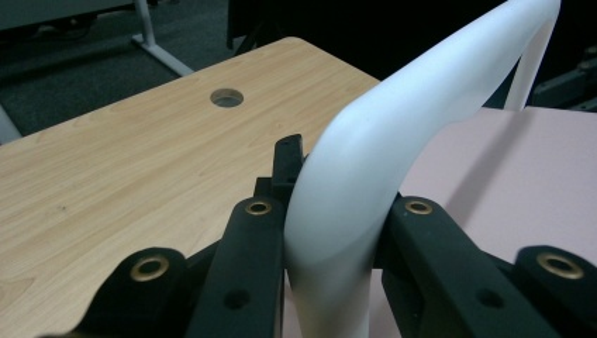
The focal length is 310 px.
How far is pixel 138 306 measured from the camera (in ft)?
0.168

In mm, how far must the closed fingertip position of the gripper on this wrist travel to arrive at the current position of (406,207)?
39

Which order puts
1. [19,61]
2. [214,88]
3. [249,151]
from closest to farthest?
1. [249,151]
2. [214,88]
3. [19,61]

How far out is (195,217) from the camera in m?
0.322

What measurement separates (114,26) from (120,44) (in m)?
0.223

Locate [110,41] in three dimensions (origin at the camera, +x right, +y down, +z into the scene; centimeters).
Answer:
(-106.7, -72.4, 171.9)

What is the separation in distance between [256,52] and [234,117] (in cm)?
19.3

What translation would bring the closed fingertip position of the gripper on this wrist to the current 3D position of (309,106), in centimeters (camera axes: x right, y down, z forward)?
(1.2, -9.4, 37.3)

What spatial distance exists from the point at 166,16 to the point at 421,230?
237.7cm

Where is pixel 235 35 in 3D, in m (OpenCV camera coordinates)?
(-0.299, -0.635, 1.450)

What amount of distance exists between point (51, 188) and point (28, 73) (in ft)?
5.201

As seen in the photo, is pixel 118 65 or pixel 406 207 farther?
pixel 118 65

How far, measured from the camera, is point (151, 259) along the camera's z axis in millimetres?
62

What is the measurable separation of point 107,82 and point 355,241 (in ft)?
5.741

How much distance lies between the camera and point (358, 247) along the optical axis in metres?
0.078

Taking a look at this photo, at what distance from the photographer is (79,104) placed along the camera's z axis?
1.353 m

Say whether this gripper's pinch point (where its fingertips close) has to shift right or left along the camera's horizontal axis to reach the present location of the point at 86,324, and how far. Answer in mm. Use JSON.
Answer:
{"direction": "left", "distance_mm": 38}

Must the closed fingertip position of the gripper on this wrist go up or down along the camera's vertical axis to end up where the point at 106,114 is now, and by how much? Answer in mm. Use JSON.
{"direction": "up", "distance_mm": 68}

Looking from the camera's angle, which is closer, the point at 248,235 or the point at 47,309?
the point at 248,235

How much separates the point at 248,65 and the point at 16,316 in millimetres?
440

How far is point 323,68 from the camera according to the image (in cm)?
56.4

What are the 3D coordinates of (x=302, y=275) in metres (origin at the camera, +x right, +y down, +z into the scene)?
(0.001, 0.028, 0.080)

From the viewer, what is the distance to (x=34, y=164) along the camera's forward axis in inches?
13.28

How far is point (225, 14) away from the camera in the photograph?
2149mm

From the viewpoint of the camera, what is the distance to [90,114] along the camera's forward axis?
402mm

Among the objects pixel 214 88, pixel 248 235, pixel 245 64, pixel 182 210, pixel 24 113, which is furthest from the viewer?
pixel 24 113

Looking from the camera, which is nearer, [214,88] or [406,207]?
[406,207]
